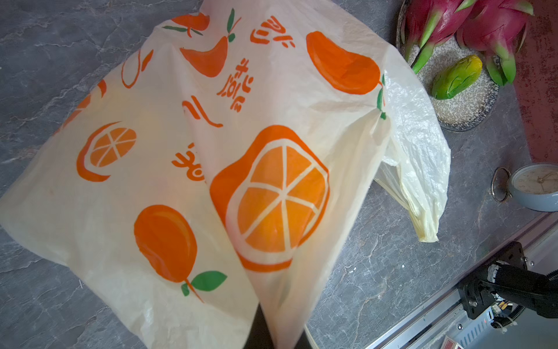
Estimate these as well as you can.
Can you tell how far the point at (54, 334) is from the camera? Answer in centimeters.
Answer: 20.6 centimeters
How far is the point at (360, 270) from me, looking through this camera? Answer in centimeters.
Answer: 31.9 centimeters
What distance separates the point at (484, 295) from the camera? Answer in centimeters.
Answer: 37.7 centimeters
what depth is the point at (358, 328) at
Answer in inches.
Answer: 12.4 inches
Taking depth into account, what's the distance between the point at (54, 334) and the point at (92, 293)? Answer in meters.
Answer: 0.048 meters
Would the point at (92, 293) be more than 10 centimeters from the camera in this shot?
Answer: yes
